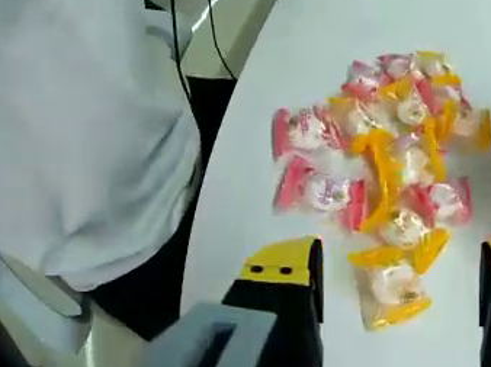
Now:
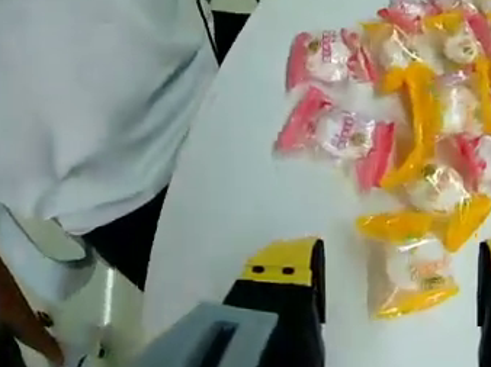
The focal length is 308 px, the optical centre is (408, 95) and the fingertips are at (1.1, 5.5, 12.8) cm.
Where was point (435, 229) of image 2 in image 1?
[405, 257]
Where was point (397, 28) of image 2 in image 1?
[358, 100]
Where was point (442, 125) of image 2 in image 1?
[401, 179]
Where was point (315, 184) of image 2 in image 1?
[309, 232]
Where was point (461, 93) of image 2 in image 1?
[414, 153]
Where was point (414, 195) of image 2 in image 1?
[386, 234]
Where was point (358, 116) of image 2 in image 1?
[335, 177]
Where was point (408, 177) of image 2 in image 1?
[380, 221]
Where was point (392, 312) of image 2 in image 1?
[382, 323]
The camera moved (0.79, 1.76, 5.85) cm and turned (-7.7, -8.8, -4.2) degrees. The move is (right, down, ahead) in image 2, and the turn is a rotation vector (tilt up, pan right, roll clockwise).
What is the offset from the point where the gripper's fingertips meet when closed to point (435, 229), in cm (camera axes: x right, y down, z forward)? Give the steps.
Match in image 1: (405, 257)
Lens distortion: too large to triangulate
Depth by eye ≈ 17.3 cm
Right of the camera ≈ 1.6 cm
Down from the camera ≈ 8.1 cm
From the fingertips = (right, down, depth) - fingertips = (1.6, 8.1, 17.3) - (1.1, 5.5, 12.8) = (0.5, 2.6, 4.5) cm
Between the fingers? no
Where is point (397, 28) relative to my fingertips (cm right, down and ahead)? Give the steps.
Match in image 1: (358, 100)
Lens distortion: small
Without the rotation = (358, 100) rotated by (7.7, 8.8, 4.2) degrees = (407, 57)
Disparity in y = 57 - 28 = 29 px
Pixels from centre = 57 - 95 = -38 px
Depth = (focal length · move down - pixels from centre · move ahead) / disparity = (308 · 1.76 - (-38) · 5.85) / 29 = (542.08 - (-222.3)) / 29 = 764.38 / 29 = 26.4 cm
Right of the camera ≈ -0.9 cm
Down from the camera ≈ -5.9 cm
From the fingertips = (right, down, depth) - fingertips = (-0.9, -5.9, 26.4) - (1.1, 5.5, 12.8) = (-2.0, -11.4, 13.6) cm
Between the fingers? no
